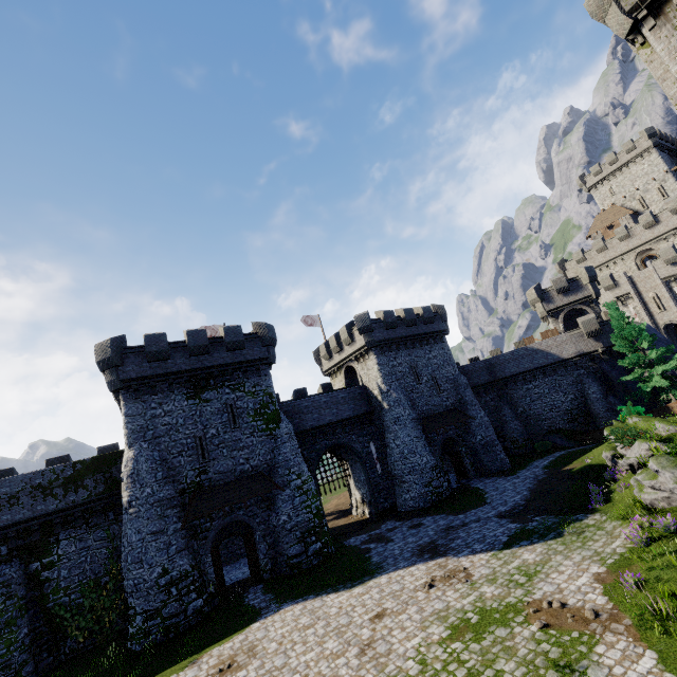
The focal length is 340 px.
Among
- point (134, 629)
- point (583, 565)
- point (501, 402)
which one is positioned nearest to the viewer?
point (583, 565)

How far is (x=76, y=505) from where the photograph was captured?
20.5 meters

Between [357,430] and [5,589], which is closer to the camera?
[5,589]

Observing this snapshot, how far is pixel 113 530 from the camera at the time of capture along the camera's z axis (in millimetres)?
21266

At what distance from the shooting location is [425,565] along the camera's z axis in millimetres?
16391

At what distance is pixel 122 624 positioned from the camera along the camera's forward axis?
65.2 feet

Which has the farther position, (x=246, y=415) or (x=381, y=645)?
(x=246, y=415)

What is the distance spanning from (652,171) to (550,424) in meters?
49.3

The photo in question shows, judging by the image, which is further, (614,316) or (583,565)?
(614,316)

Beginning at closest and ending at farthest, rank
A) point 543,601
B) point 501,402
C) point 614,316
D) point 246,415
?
point 543,601, point 246,415, point 614,316, point 501,402

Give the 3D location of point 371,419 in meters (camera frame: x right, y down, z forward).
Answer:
(3.18, 7.72, 32.28)

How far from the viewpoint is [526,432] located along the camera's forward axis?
36219 millimetres

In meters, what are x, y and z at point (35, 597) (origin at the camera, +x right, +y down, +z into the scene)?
(-16.84, 14.37, 18.81)

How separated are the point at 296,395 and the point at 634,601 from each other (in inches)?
1077

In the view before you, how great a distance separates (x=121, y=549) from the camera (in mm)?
21094

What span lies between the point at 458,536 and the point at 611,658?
424 inches

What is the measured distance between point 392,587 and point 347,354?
21416 mm

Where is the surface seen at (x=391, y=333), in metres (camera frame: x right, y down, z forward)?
(5.13, -0.46, 32.50)

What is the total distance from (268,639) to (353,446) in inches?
679

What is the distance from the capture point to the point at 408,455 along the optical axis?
93.1ft

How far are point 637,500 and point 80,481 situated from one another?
2974 centimetres

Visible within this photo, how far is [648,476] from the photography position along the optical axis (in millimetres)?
14445

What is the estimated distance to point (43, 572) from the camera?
19281 millimetres
